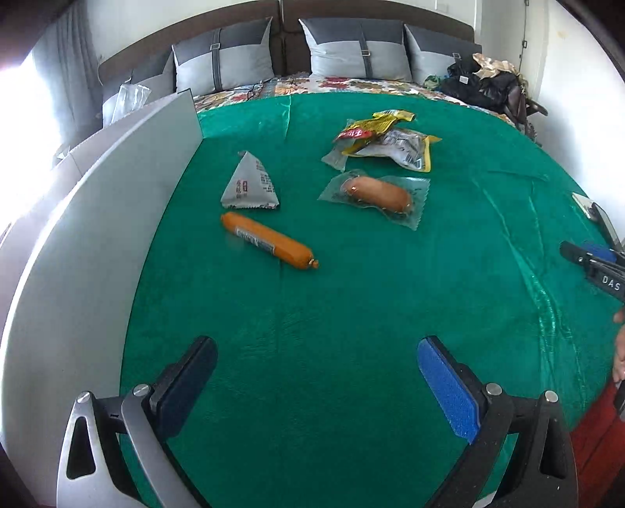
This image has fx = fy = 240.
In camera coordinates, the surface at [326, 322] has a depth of 0.149 m.
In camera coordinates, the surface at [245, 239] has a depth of 0.188 m.
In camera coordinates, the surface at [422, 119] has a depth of 0.364 m.
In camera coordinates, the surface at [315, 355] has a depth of 0.136 m.
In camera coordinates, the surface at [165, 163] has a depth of 0.225 m.
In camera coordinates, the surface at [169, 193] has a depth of 0.240 m.
